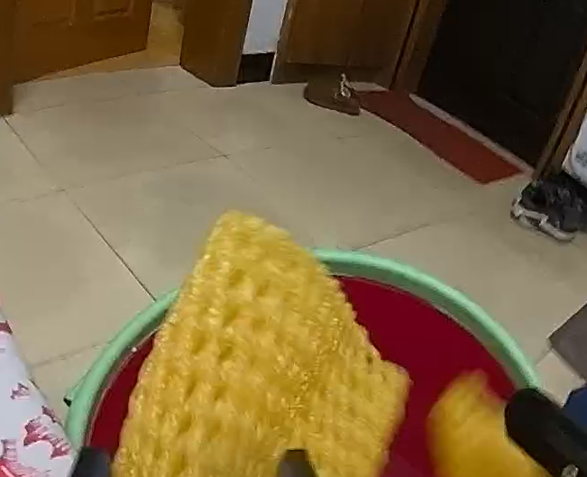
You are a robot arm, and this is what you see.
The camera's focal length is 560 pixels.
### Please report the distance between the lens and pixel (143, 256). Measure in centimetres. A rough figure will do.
113

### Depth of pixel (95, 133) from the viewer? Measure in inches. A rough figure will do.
60

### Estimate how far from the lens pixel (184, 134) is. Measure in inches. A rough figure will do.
65

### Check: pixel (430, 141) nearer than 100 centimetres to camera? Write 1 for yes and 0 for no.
0

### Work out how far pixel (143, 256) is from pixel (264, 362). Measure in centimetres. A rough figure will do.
104

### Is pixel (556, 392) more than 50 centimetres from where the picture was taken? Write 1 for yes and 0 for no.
1

